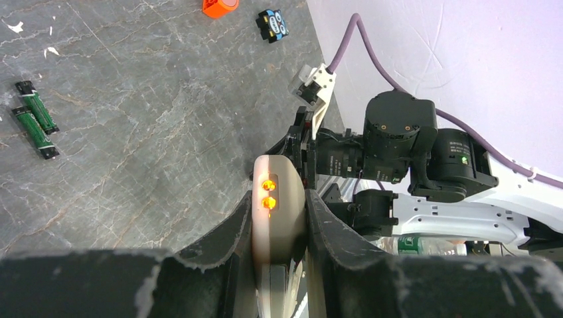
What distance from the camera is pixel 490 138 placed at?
0.67 meters

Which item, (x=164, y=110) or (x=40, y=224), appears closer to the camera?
(x=40, y=224)

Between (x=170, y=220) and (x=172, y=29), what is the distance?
230mm

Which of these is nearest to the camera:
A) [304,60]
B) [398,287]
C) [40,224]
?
[398,287]

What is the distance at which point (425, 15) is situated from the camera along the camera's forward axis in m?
0.62

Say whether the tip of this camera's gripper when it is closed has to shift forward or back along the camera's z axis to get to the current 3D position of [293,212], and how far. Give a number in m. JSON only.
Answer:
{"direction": "back", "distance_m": 0.040}

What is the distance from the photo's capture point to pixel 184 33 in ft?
1.19

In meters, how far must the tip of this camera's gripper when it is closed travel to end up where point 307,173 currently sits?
0.21

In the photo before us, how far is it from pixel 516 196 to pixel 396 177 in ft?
0.48

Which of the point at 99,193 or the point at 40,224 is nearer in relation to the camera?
the point at 40,224

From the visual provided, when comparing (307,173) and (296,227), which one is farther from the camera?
(307,173)

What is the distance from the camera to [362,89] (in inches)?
29.31

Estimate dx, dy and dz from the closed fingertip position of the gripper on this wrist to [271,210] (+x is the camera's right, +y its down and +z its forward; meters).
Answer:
(-0.004, 0.000, -0.041)

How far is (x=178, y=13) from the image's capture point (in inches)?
14.13

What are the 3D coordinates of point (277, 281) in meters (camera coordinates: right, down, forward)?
(-0.003, 0.046, 0.107)

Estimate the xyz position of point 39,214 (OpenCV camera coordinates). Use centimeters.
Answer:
(-19.2, 4.3, 22.0)

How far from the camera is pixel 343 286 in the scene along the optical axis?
0.165 feet

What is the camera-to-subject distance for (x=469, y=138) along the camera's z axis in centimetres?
34.0

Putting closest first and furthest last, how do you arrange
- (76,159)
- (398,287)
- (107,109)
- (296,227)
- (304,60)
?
(398,287), (296,227), (76,159), (107,109), (304,60)

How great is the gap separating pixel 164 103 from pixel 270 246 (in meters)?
0.28

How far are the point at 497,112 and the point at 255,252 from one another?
736mm

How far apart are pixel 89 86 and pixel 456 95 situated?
0.70 metres

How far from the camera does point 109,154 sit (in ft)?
0.88

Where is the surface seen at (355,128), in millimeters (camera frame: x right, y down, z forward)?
(193, -88, 798)

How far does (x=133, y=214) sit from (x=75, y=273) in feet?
0.92

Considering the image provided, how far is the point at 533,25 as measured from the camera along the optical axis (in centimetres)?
55.2

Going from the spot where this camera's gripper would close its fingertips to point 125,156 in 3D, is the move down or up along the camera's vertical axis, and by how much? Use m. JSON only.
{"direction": "up", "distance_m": 0.022}
